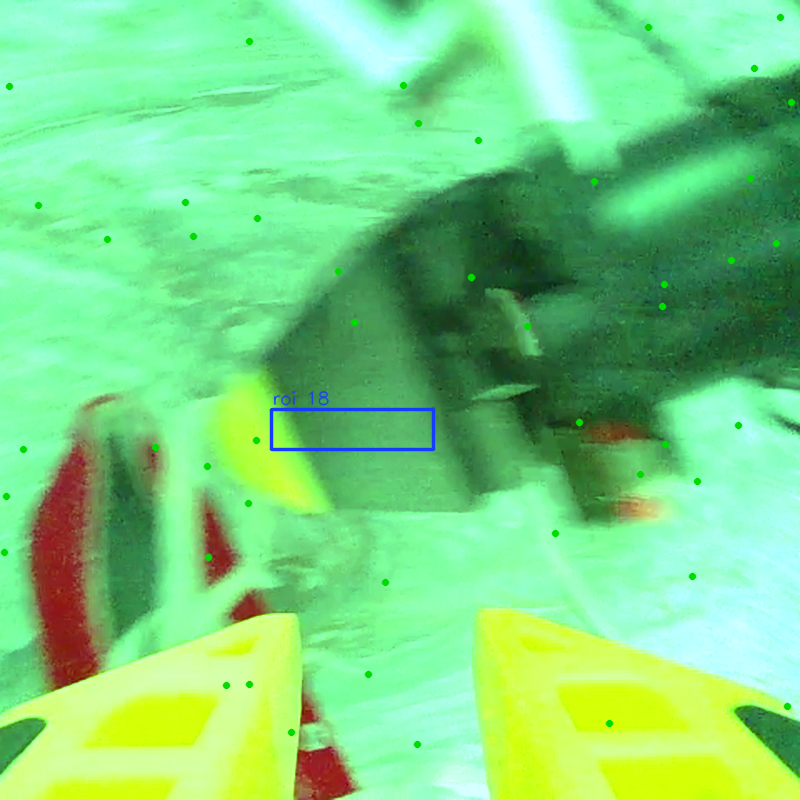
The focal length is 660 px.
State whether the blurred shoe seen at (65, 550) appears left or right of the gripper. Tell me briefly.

Left, judging by the image.

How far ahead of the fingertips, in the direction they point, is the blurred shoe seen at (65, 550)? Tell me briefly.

88 mm along the approach axis.

